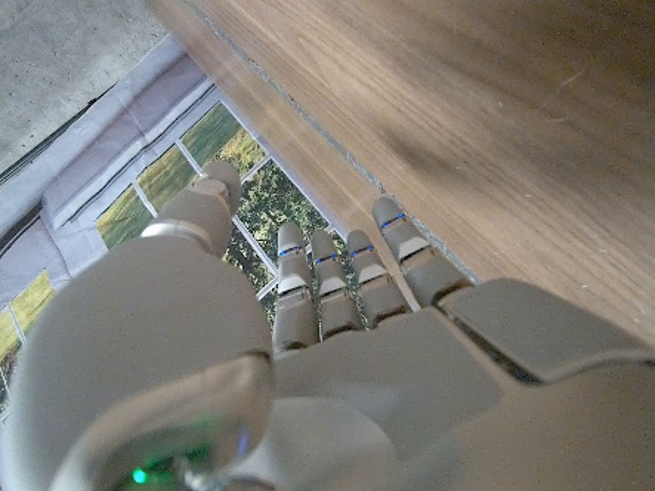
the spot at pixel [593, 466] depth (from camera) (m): 0.046
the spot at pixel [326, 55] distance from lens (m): 0.233
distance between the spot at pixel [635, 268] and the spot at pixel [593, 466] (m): 0.130
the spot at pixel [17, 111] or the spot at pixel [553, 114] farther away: spot at pixel [17, 111]
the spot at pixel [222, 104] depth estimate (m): 0.734
